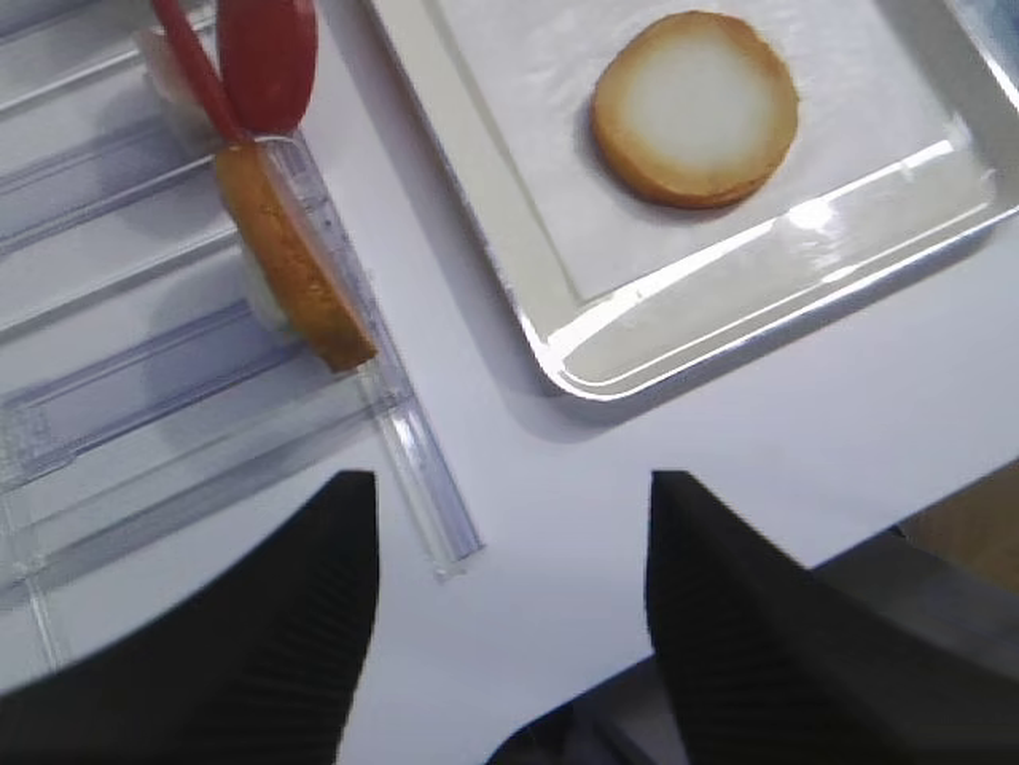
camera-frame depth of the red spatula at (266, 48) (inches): 13
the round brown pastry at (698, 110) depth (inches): 14
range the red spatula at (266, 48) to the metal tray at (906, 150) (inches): 12
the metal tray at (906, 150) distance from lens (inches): 15
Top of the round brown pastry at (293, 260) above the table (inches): 4
